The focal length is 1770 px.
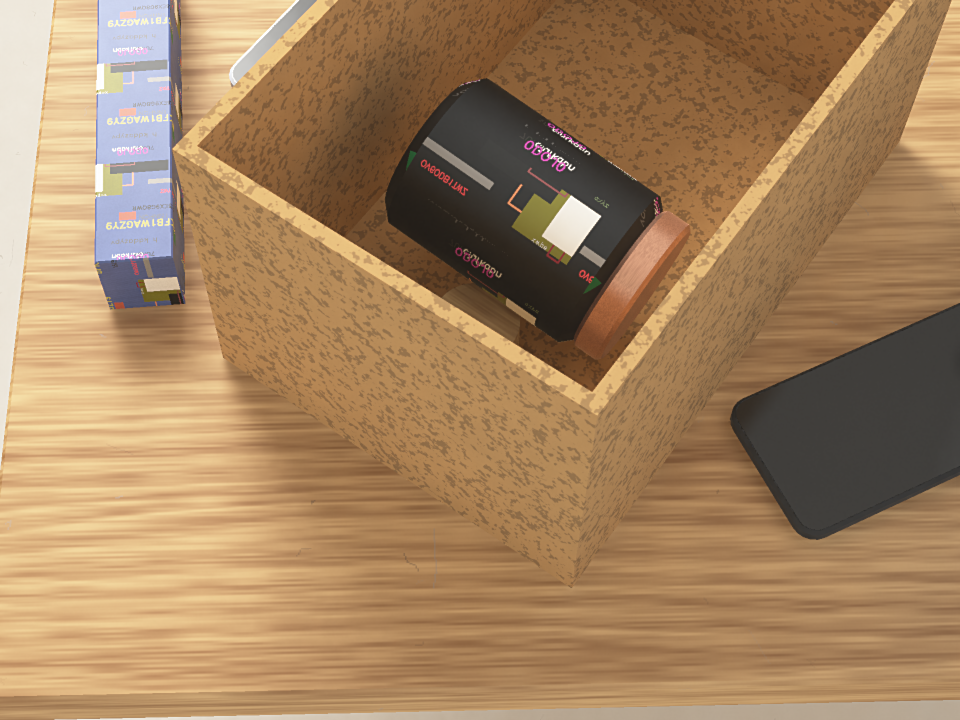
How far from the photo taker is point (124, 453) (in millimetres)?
818

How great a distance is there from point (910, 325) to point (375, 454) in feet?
0.86

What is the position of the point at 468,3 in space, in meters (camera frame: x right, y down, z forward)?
(-0.005, -0.170, 0.848)

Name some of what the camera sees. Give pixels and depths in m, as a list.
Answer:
- jar (533, 216): 0.760 m

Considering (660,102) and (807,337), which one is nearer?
(807,337)

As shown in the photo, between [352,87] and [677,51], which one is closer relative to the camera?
[352,87]

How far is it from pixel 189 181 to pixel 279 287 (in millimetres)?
59

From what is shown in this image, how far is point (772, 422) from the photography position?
82.0 centimetres

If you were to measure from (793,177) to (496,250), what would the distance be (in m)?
0.13

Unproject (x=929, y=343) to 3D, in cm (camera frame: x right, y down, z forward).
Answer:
(21.3, -0.8, 84.1)

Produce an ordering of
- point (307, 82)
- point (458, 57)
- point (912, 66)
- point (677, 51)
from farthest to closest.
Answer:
1. point (677, 51)
2. point (458, 57)
3. point (912, 66)
4. point (307, 82)

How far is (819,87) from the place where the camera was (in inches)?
35.57

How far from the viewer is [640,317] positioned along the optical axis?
2.797ft

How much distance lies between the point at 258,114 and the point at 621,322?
17.8 cm

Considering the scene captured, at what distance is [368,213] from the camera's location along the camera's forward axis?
0.88 meters

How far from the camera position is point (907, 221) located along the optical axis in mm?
884

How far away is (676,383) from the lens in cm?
73.9

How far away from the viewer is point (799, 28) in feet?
2.88
